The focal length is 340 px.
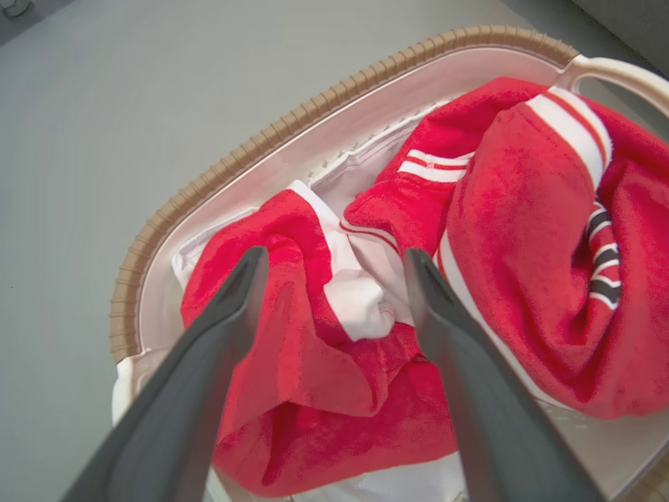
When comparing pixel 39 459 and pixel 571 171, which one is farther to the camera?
pixel 39 459

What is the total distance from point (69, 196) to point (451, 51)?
379 millimetres

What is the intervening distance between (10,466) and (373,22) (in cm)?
57.6

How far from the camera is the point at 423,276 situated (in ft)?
0.302

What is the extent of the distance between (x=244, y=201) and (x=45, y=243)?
0.921 ft

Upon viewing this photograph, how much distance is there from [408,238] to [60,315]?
341 millimetres

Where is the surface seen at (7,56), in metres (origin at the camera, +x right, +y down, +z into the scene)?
(-0.404, -0.241, 0.382)

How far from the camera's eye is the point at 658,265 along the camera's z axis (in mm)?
144

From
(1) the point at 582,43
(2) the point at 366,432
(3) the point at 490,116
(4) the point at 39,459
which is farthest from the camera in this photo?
(1) the point at 582,43

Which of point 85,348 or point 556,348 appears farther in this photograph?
point 85,348

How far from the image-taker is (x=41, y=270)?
0.326m

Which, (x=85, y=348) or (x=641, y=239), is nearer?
(x=641, y=239)

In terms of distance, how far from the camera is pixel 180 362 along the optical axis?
0.224 feet

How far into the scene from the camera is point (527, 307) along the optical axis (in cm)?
14.7

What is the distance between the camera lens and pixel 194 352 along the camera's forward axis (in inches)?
2.77

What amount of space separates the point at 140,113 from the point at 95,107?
55 mm

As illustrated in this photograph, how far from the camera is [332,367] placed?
0.482 ft

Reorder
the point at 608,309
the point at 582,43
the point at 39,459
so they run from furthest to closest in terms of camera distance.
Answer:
the point at 582,43 > the point at 39,459 > the point at 608,309

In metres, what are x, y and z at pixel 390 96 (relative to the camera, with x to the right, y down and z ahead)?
(0.034, -0.092, 0.199)

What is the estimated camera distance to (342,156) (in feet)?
0.703

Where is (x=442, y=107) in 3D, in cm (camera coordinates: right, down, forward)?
(6.8, -9.0, 21.0)

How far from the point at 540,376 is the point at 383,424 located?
0.249 ft

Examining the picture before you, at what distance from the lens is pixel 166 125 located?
0.354m
